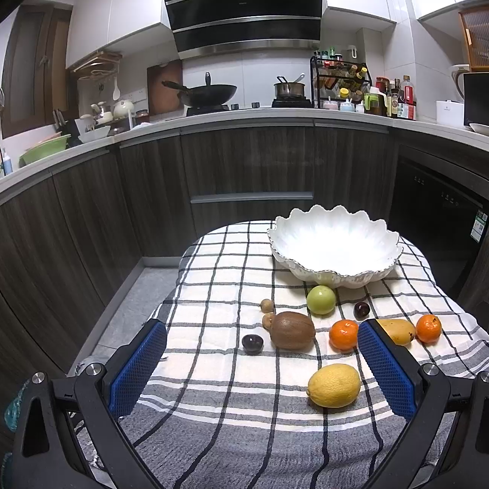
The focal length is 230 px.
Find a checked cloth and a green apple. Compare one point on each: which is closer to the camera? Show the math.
Checked cloth: pixel (227, 413), depth ≈ 23.0 cm
Green apple: pixel (321, 299), depth ≈ 35.3 cm
Compare the depths: 23.0 < 35.3
Closer: checked cloth
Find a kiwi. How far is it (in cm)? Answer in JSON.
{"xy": [292, 330], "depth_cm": 29.4}
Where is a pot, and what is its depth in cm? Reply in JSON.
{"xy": [289, 89], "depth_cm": 96.3}
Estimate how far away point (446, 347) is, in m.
0.268
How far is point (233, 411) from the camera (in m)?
0.233
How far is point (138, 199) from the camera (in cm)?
106.7
